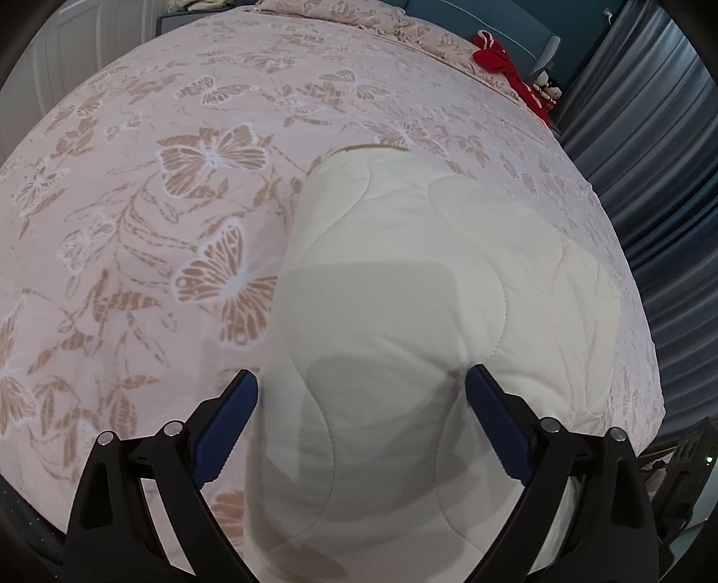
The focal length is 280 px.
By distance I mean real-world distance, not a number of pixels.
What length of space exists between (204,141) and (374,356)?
0.304 meters

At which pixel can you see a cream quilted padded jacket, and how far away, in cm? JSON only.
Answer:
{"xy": [404, 314], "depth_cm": 12.2}

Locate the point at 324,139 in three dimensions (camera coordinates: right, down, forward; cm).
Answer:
(-4.3, -19.0, 30.6)

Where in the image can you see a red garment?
(498, 62)

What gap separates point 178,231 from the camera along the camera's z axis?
196 millimetres

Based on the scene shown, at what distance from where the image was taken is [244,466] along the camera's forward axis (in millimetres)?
140

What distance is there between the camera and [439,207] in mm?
154

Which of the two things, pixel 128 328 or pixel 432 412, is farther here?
pixel 128 328

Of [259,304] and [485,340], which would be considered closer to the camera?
[485,340]

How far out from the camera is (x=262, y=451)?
4.11 inches

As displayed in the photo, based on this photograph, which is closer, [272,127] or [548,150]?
[272,127]

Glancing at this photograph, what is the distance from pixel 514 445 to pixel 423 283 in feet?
0.273

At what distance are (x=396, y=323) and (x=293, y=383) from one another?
0.173ft

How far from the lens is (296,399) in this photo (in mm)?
111

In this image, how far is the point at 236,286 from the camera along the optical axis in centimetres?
19.4

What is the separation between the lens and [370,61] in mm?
538

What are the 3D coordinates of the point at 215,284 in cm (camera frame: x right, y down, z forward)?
(-10.8, -0.6, 18.9)

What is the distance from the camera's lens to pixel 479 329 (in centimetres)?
12.5

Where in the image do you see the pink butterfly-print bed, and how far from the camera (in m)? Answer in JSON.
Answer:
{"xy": [180, 135], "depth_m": 0.241}
